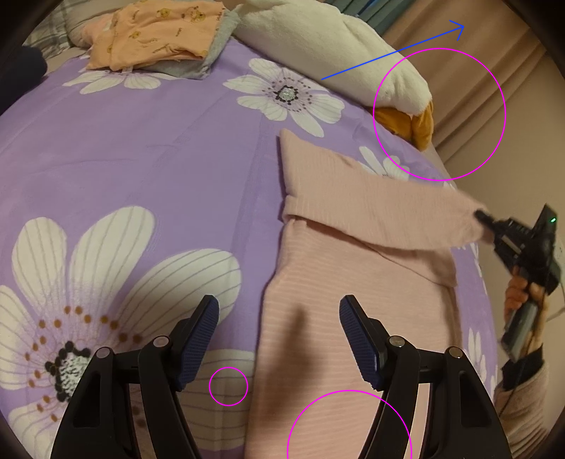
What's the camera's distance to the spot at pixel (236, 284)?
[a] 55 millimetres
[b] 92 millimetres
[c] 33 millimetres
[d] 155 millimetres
[d] 155 millimetres
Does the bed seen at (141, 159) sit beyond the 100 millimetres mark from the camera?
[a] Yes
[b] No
[a] Yes
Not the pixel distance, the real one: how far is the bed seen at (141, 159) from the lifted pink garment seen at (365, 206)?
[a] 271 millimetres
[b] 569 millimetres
[a] 271 millimetres
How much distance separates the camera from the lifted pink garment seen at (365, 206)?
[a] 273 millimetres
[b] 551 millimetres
[a] 273 millimetres
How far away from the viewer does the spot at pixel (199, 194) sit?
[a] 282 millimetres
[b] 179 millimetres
[b] 179 millimetres
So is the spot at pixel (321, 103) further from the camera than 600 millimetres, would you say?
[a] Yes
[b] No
[b] No
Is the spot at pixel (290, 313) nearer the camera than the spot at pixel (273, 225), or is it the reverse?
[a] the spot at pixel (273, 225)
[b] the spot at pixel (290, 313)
[b] the spot at pixel (290, 313)
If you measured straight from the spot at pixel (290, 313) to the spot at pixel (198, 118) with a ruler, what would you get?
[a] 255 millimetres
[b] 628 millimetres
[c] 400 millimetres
[a] 255 millimetres
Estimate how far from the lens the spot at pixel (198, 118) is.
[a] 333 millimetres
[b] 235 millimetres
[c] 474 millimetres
[b] 235 millimetres
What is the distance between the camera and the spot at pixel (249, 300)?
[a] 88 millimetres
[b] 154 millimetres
[b] 154 millimetres
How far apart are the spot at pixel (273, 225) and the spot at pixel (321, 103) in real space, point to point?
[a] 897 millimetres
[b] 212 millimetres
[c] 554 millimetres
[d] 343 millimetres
[d] 343 millimetres
